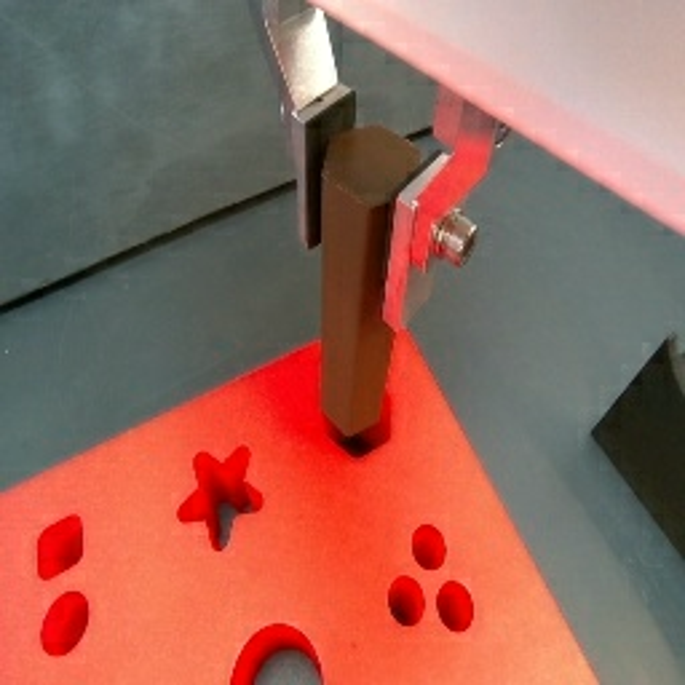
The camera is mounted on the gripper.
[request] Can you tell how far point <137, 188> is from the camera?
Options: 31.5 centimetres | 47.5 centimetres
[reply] 31.5 centimetres
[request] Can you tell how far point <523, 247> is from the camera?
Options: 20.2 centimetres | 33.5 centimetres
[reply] 33.5 centimetres
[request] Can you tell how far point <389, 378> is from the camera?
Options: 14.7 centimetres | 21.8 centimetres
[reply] 21.8 centimetres
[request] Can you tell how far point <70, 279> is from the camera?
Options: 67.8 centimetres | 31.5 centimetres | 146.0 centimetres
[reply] 31.5 centimetres
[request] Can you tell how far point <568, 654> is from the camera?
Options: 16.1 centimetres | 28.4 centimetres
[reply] 16.1 centimetres
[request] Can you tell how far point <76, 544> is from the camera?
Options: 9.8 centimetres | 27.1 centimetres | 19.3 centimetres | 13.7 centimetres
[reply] 19.3 centimetres
